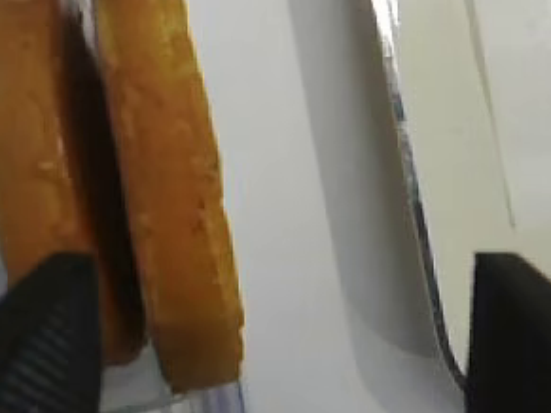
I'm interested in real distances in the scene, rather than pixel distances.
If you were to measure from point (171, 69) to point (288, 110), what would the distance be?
0.346ft

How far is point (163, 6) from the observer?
0.580ft

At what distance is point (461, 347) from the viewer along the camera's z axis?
27.6cm

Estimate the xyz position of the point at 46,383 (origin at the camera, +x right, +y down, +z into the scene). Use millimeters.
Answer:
(-24, 18, 99)

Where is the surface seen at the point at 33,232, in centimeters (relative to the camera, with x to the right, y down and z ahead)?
(-4.4, 0.4, 17.0)

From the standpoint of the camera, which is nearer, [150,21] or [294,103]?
[150,21]

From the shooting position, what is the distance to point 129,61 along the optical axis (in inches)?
6.68

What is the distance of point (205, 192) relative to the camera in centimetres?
16.9

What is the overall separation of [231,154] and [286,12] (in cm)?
4.5

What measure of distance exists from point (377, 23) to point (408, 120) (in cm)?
3.0

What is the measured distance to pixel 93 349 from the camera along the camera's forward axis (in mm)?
117

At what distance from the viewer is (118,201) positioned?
0.192 metres

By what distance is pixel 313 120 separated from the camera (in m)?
0.273

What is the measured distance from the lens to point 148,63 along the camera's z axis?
0.169 meters

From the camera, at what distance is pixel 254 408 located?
0.276 m

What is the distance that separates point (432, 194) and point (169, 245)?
0.124m

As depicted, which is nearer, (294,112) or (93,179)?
(93,179)

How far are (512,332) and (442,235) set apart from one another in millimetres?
172

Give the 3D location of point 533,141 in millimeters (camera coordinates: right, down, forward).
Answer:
(77, -19, 275)

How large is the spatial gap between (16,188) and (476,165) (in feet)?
0.492

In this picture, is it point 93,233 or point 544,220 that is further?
point 544,220
